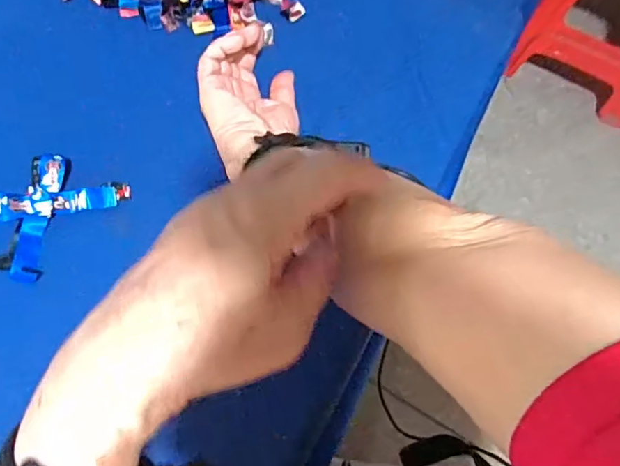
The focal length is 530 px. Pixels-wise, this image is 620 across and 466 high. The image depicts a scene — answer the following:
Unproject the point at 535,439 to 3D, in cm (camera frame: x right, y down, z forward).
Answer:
(7.9, 7.5, 20.6)

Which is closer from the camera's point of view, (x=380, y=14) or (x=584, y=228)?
(x=380, y=14)

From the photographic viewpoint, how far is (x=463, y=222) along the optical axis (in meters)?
0.269

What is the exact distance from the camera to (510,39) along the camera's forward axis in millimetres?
626

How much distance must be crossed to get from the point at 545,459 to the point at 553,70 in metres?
1.567

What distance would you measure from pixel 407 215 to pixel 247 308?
0.114 meters

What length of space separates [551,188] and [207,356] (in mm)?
1375

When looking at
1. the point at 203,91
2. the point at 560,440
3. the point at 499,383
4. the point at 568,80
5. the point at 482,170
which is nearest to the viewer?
the point at 560,440

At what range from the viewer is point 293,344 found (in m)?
0.216

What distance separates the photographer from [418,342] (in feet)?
0.822

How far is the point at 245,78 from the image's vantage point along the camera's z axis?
0.518 m

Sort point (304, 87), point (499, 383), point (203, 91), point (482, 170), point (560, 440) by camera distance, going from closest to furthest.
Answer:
point (560, 440) < point (499, 383) < point (203, 91) < point (304, 87) < point (482, 170)

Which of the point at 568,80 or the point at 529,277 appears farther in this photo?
the point at 568,80

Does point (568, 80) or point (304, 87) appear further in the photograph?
point (568, 80)

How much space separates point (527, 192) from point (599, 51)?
1.463 ft

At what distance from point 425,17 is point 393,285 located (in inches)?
17.07

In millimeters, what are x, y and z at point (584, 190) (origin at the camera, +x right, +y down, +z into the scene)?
(653, -104, 1425)

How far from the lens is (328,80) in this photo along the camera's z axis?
1.949 ft

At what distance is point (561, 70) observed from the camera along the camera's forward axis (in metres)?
1.564

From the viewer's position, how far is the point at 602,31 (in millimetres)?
1755

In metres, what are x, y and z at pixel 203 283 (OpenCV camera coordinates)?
(-0.041, 0.019, 0.194)

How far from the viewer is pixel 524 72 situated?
5.147 ft
